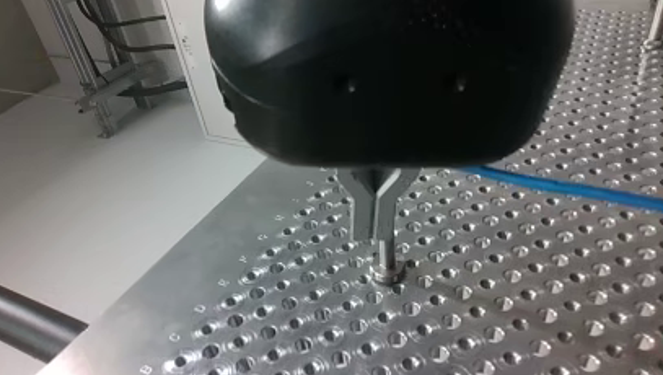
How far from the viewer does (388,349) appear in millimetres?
230

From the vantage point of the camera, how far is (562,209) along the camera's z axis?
0.30 meters

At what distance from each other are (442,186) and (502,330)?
0.383 feet

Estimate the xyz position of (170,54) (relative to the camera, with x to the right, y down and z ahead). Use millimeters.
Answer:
(-632, -520, 1969)

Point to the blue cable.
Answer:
[570, 186]

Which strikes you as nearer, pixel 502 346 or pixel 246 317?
pixel 502 346

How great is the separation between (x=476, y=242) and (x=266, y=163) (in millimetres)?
168

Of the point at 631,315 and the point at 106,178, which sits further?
the point at 106,178

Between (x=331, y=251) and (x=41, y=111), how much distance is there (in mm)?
2322

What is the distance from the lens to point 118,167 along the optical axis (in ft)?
5.73

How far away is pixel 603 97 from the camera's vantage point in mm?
399

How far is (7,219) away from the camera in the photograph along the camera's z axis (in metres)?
1.57

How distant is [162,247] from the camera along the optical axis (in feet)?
4.54

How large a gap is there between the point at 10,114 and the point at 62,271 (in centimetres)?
122.8

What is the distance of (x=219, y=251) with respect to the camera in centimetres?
29.8

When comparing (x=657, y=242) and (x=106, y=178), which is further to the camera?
(x=106, y=178)

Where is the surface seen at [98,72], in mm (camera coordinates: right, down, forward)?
(-862, -425, 1860)

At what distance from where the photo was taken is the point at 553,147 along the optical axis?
1.147 feet
